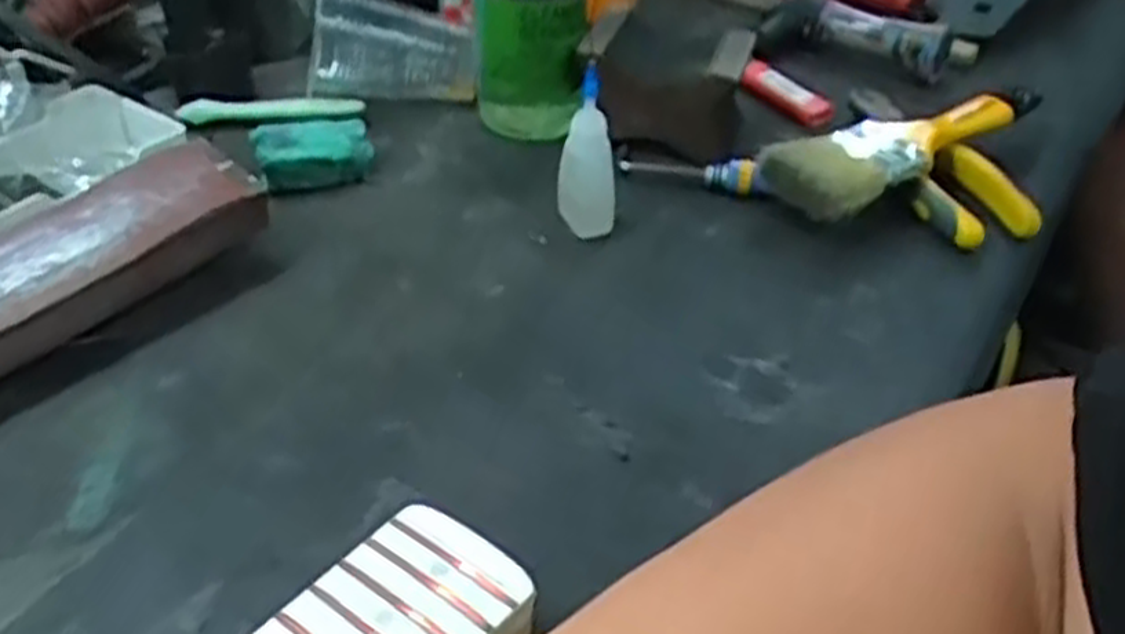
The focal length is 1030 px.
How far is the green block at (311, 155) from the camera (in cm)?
55.1
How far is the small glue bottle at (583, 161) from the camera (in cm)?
51.5
